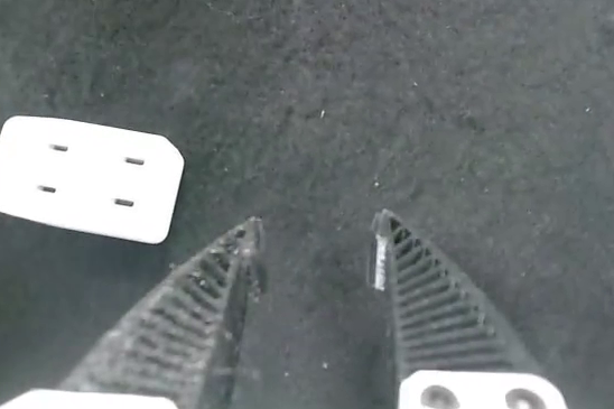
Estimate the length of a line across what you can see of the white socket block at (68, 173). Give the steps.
Actual size ≈ 3.0 cm
Edge pixels: (59, 226), (78, 122)
Size in pixels = √((78 - 59)² + (226 - 122)²) = 106 px
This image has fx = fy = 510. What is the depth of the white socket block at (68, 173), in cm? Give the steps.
Depth = focal length × actual size / size in pixels = 510 × 3.0 / 106 = 14.4 cm
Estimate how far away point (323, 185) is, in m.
0.164
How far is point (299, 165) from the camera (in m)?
0.165
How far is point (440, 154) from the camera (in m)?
0.169
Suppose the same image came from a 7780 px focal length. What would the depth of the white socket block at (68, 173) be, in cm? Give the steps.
Depth = focal length × actual size / size in pixels = 7780 × 3.0 / 106 = 220.2 cm
